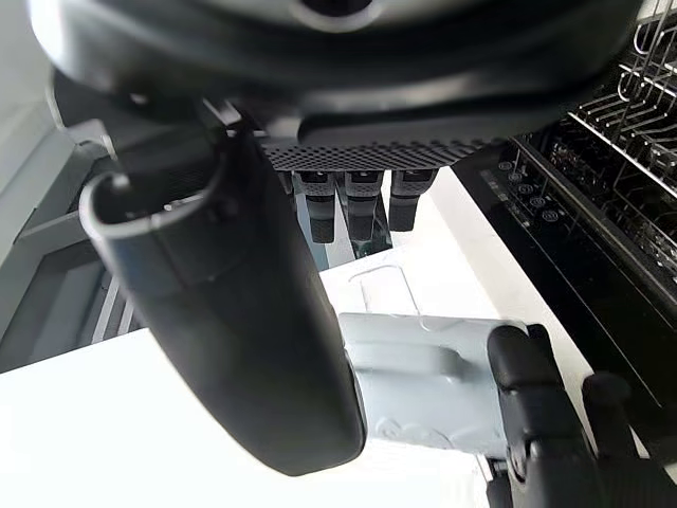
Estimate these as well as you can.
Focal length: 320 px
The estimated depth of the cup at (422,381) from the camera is 157 mm.
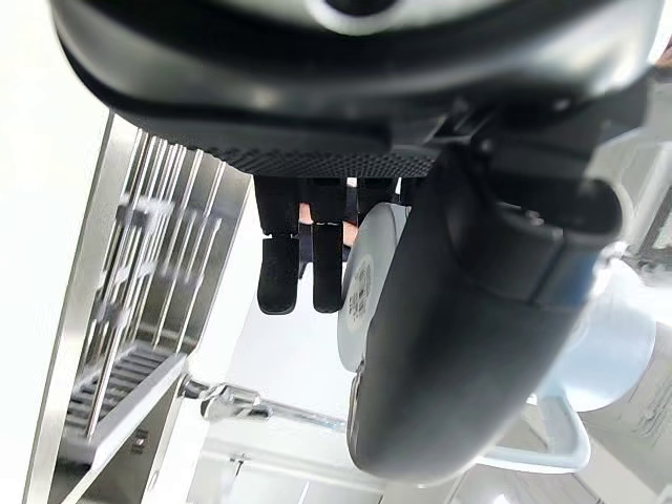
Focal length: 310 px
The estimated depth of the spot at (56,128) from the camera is 137 mm.
